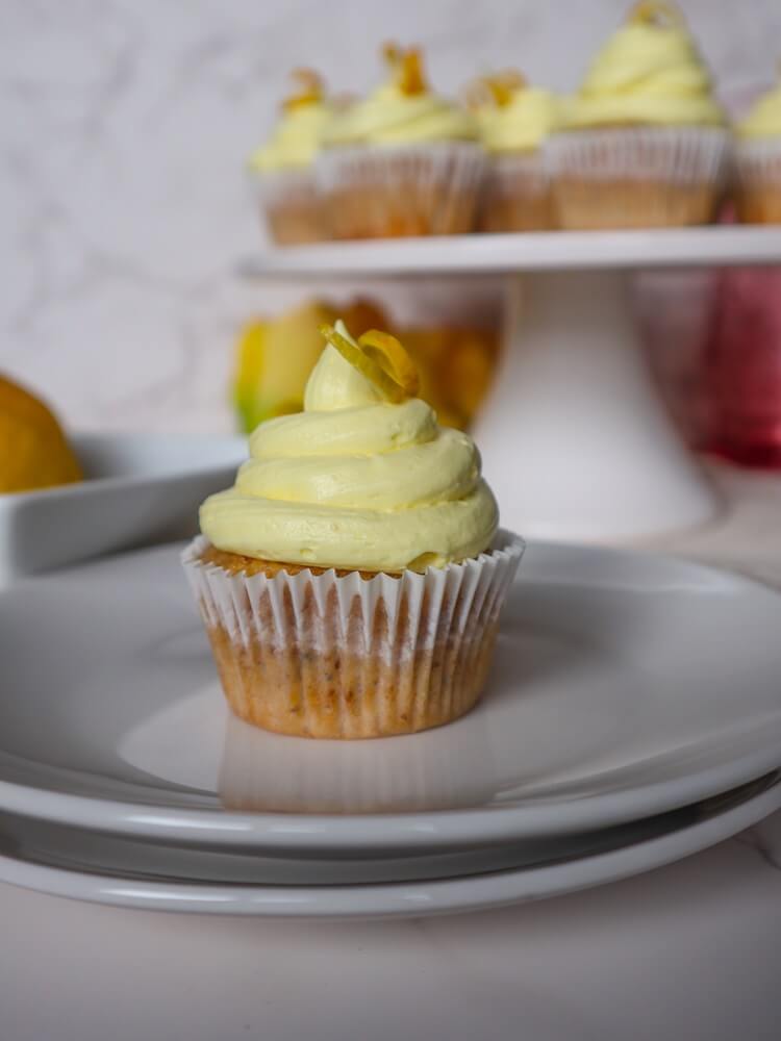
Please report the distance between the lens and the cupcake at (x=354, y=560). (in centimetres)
35.0 centimetres

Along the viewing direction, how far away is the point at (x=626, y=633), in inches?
15.4 inches

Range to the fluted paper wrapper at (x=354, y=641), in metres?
0.362 metres

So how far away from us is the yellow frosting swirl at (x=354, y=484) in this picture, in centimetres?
35.2 centimetres

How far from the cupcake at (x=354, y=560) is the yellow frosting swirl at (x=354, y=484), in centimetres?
1.5 centimetres

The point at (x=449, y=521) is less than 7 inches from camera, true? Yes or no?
no

